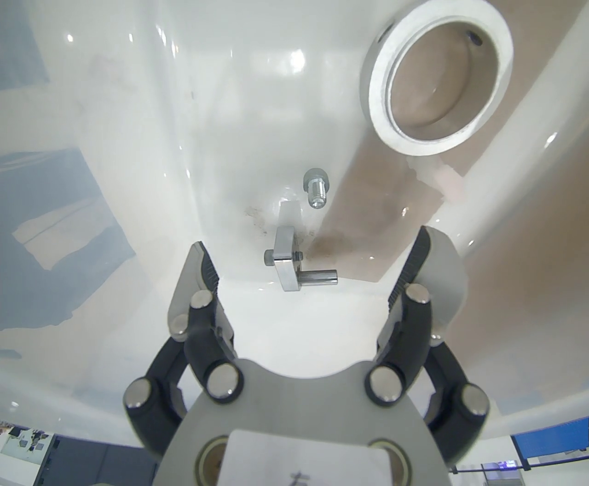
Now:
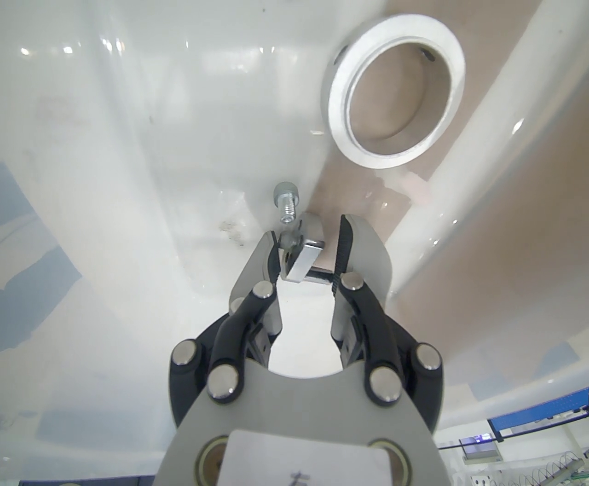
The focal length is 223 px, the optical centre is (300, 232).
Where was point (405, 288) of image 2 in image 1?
hidden
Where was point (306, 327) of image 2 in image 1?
[322, 325]
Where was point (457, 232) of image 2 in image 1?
[493, 234]
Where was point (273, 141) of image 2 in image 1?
[306, 125]
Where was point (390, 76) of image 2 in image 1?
[433, 60]
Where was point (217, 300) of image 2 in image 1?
[237, 287]
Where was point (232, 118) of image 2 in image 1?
[268, 99]
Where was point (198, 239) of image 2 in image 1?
[224, 222]
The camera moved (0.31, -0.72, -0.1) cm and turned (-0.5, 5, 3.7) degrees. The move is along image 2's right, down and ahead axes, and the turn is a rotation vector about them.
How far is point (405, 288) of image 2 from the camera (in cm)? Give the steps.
Same point in image 1: hidden, so can't triangulate
Estimated depth ≈ 18.9 cm
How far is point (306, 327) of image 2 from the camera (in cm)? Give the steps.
Same point in image 1: (322, 325)
Lens distortion: small
Without the rotation = (322, 325) rotated by (0.5, -5, -3.7) degrees = (308, 321)
Parallax in y = 321 - 327 = -6 px, too small to triangulate
Estimated depth ≈ 23.1 cm
